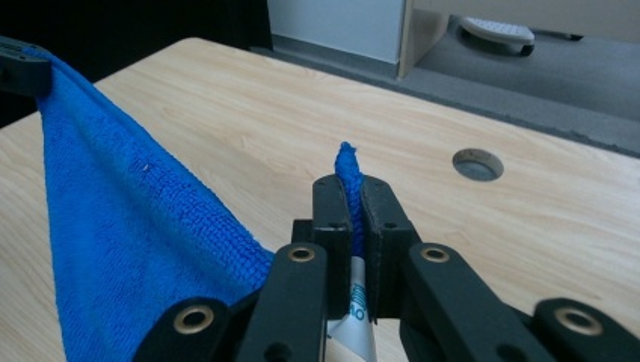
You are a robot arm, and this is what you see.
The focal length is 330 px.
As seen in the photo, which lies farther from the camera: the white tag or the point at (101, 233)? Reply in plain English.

Of the white tag and the point at (101, 233), the camera is farther from the point at (101, 233).

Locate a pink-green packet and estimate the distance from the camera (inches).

The camera can't see the pink-green packet from here.

